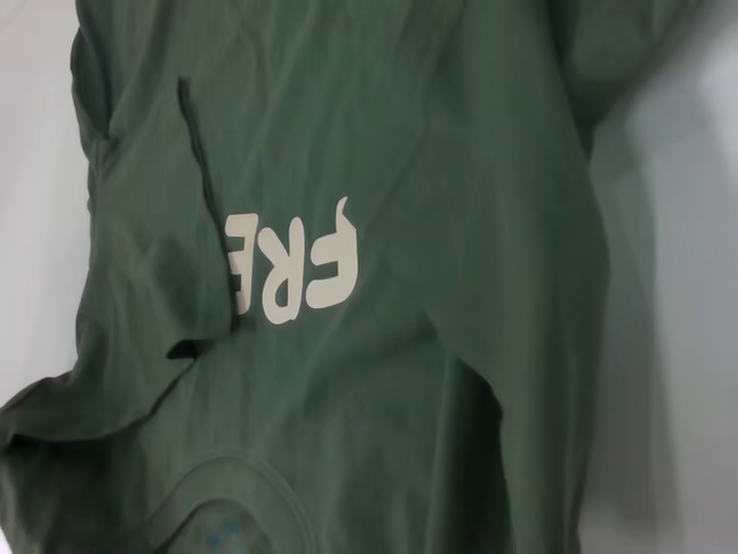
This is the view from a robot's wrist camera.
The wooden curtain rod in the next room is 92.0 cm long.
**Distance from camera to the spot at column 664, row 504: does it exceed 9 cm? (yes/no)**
yes

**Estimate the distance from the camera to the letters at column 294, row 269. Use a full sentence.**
From where the picture was taken, the letters at column 294, row 269 are about 33.4 cm away.

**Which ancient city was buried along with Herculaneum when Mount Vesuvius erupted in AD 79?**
Pompeii was buried in that eruption.

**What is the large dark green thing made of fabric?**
It is a shirt with pale lettering on it.

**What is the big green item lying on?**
A pale, whitish surface

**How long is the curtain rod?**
92.0 cm

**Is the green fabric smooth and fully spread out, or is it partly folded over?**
It is partly folded over and wrinkled.

